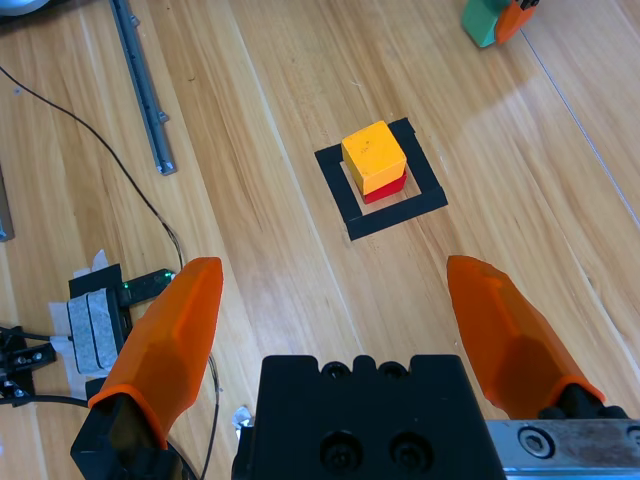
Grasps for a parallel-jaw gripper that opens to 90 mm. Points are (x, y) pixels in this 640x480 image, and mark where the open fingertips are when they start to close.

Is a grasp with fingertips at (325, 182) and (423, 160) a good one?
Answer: Yes

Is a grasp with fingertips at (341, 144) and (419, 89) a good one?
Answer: No

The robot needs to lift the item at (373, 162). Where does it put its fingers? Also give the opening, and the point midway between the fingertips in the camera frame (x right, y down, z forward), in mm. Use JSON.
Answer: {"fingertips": [[357, 121], [388, 209]], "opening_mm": 89, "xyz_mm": [47, -74, 347]}

